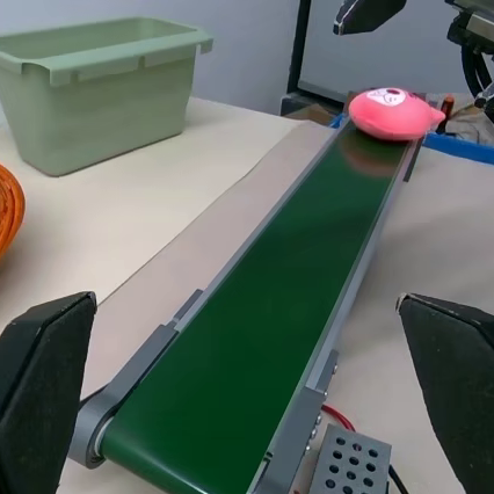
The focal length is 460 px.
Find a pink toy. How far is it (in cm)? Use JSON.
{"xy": [392, 111], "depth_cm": 51.4}
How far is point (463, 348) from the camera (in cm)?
7.9
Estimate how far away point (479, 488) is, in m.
0.074
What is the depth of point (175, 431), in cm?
23.1
